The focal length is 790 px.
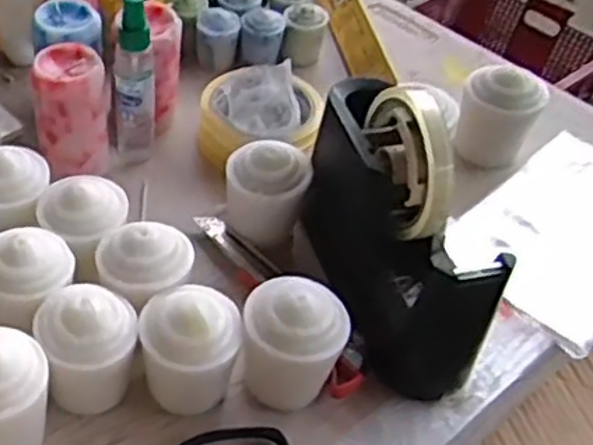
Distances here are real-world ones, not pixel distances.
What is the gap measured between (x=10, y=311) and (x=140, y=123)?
0.684ft

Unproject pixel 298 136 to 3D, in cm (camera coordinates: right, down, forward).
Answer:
(-0.2, -6.7, 63.2)

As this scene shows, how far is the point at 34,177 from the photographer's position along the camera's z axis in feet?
1.631

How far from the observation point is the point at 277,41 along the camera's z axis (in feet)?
2.260

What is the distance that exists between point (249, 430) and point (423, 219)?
6.17 inches

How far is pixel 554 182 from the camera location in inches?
26.27

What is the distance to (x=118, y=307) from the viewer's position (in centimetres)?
42.9

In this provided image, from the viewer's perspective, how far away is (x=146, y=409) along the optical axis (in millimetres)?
462

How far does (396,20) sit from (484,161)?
211 mm

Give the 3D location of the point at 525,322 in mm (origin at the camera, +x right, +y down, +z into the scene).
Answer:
(141, 65, 542)

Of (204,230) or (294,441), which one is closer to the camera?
(294,441)

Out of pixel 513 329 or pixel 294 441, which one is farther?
pixel 513 329

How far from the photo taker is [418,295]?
0.473 meters

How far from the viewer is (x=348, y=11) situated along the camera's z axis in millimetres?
748

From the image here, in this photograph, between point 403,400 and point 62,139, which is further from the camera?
point 62,139

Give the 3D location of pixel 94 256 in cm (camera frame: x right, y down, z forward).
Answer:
(-12.3, 2.1, 46.6)

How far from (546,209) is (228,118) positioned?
26.0 cm

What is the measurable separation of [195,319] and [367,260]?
130 millimetres

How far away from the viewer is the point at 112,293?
435 millimetres

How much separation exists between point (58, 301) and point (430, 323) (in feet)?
0.695

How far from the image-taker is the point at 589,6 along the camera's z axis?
104.09 inches
